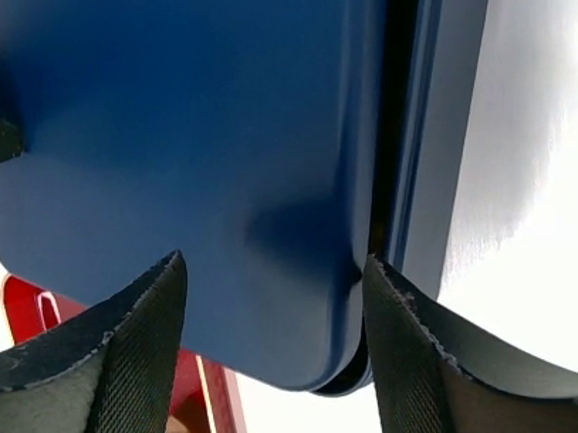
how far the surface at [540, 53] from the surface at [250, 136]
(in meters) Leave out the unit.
0.099
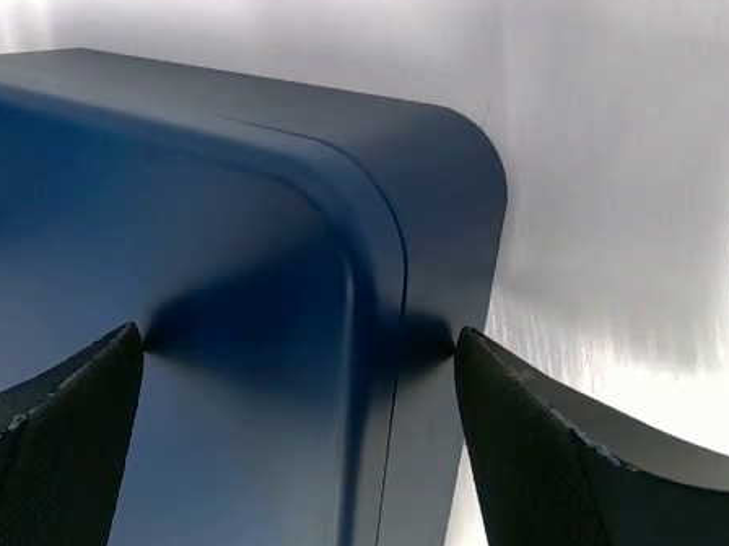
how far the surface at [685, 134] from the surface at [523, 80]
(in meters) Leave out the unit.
0.035
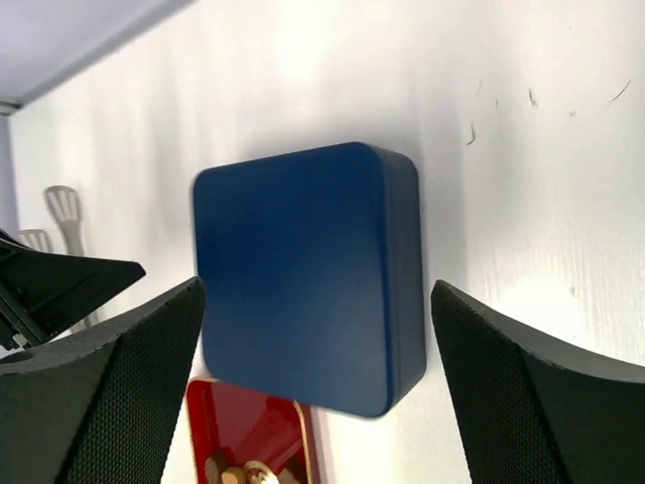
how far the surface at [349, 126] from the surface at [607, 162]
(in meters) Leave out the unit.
0.183
